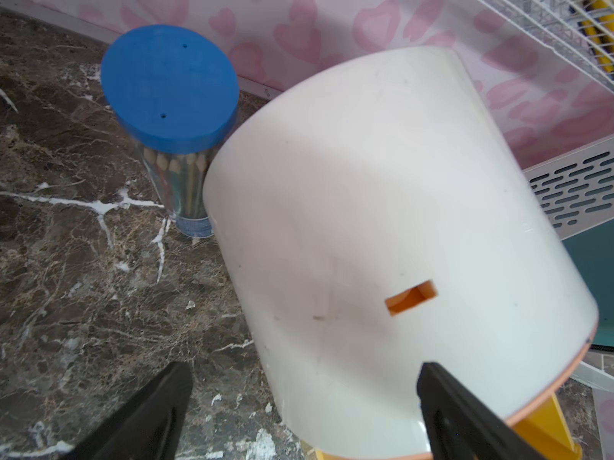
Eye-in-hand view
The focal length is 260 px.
Between the blue lid at column 168, row 84 and pixel column 276, row 415, which is nearer the lens?
[A] the blue lid at column 168, row 84 [B] pixel column 276, row 415
A
Pixel column 160, row 427 — depth?
[A] 15.9 centimeters [B] 3.8 centimeters [C] 7.8 centimeters [D] 32.7 centimeters
C
In this picture, how far from the camera is pixel column 493, row 112?
[A] 40.1 centimeters [B] 20.7 centimeters
A
Based on this photo, what's the distance between pixel column 430, row 139 and the blue lid at column 168, row 84?
[A] 66.3 centimeters [B] 23.4 centimeters [C] 13.9 centimeters [D] 39.4 centimeters
C
Tell me the distance from the viewpoint to pixel column 575, row 168.
[A] 36.7 centimeters [B] 95.2 centimeters [C] 59.1 centimeters
A
For pixel column 225, row 247 and pixel column 430, row 139, how much farther from the camera is the first?
[A] 7.6 centimeters [B] 4.5 centimeters [C] 2.7 centimeters [D] 12.6 centimeters
B
